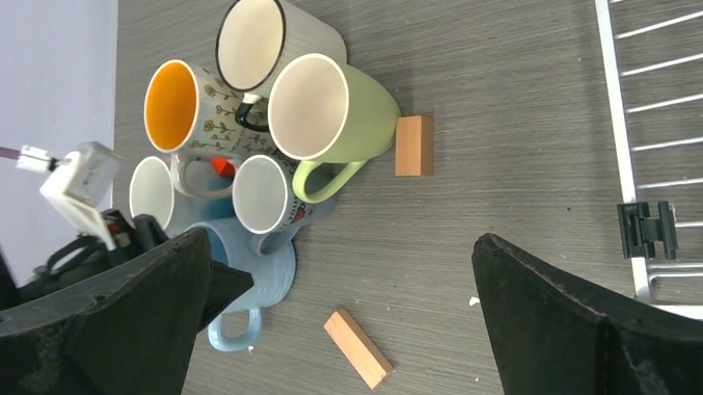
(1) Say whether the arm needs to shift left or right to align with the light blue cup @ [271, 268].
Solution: Left
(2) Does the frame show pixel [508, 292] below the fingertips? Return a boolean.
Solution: True
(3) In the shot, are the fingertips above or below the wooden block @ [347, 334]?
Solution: Above
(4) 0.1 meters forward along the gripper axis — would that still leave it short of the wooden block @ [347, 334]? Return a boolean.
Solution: False
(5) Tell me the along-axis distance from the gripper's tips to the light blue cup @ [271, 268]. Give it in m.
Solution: ~0.145 meters
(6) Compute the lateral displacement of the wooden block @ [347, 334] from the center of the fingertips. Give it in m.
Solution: Right by 0.001 meters
